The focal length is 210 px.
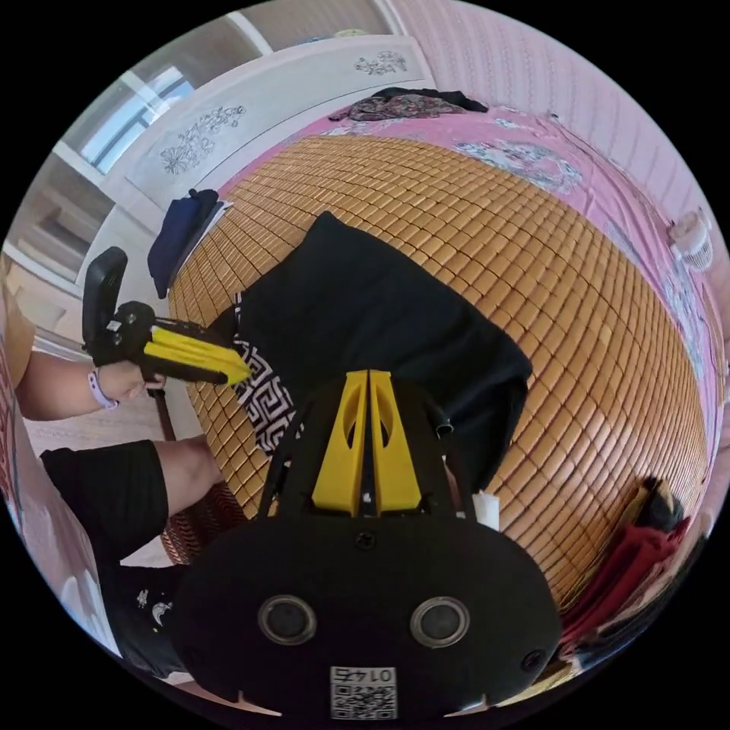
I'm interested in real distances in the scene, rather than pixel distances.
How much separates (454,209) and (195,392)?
1.922ft

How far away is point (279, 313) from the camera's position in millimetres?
305

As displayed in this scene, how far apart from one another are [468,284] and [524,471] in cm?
24.8

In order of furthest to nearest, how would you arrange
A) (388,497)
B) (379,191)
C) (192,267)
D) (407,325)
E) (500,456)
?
(192,267) → (379,191) → (407,325) → (500,456) → (388,497)

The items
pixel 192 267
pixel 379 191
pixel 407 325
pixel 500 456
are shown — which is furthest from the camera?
pixel 192 267

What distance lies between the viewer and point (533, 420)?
0.201 metres

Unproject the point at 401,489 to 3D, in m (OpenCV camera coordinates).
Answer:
(0.011, 0.037, 0.061)

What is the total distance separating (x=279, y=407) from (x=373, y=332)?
160 mm

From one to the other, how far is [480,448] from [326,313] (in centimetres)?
25.3

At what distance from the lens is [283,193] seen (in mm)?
426

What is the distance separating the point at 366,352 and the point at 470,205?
33.3cm

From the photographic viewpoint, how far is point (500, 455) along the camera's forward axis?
19.4cm

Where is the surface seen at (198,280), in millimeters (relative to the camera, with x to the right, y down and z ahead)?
(-441, -240, 426)

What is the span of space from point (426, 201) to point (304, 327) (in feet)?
1.032

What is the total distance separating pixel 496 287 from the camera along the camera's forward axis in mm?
246

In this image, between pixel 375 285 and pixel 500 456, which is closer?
pixel 500 456

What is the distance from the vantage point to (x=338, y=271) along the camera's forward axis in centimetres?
29.5

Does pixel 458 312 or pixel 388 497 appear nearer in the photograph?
pixel 388 497

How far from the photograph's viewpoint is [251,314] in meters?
0.321

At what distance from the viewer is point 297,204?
390 millimetres

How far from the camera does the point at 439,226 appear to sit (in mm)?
287

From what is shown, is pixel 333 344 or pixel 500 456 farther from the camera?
pixel 333 344

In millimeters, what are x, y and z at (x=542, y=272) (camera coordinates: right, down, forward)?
(262, -148, 232)
